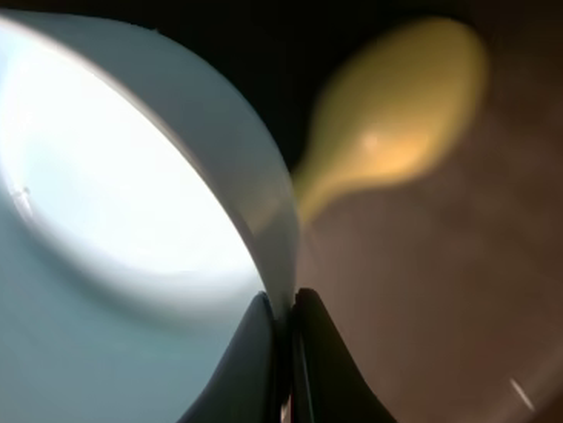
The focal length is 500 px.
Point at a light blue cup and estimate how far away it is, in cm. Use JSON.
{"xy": [51, 333], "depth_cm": 14.3}
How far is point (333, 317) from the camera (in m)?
0.171
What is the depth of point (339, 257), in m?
0.161
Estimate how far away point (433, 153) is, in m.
0.139
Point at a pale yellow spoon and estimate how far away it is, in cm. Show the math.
Pixel: (396, 106)
Endpoints: (308, 144), (485, 69)
Span in pixels = √((485 - 308)² + (144 - 69)²) = 192 px
Real span ≈ 5.1 cm
Distance = focal length · real span / span in pixels = 500 · 5.1 / 192 = 13.3 cm
